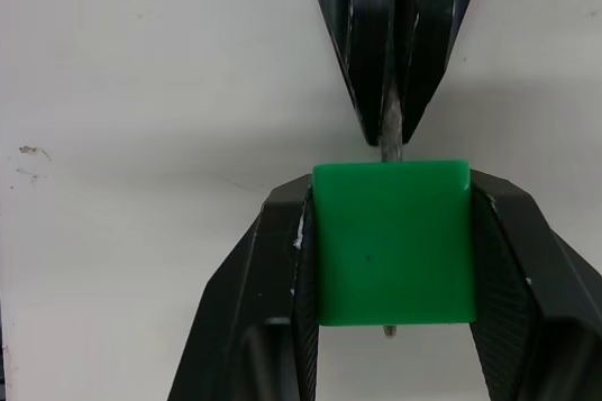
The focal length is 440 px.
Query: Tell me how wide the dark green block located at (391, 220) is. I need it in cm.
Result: Around 2.7 cm.
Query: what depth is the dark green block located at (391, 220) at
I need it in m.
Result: Around 0.079 m.
